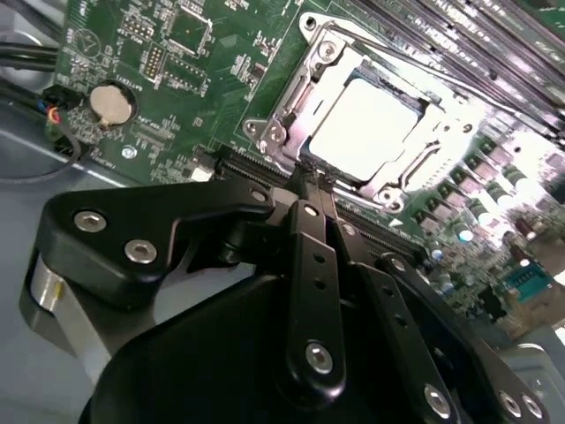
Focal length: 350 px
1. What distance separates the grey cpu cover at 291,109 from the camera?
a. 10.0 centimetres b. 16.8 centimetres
b.
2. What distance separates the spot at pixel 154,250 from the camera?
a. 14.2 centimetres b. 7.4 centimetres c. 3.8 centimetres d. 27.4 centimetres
b.
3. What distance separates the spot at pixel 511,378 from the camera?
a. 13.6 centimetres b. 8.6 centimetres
b.
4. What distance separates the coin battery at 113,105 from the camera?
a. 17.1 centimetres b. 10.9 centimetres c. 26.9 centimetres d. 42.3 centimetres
a.
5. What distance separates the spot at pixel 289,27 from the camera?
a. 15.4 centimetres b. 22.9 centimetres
a.
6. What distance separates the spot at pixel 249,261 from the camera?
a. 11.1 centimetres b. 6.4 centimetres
a.
